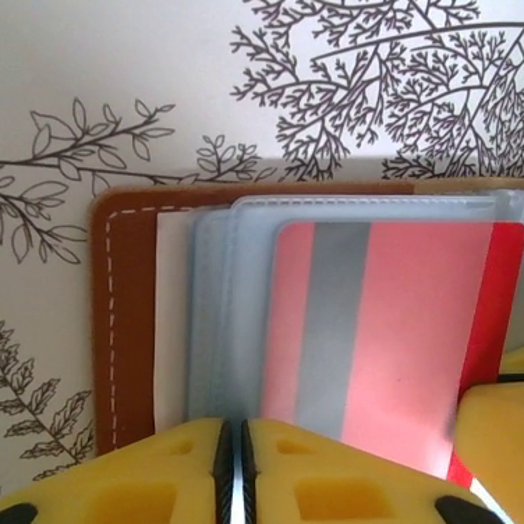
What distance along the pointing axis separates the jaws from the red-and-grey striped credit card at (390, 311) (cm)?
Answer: 1.4
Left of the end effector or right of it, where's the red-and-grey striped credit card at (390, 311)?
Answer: right
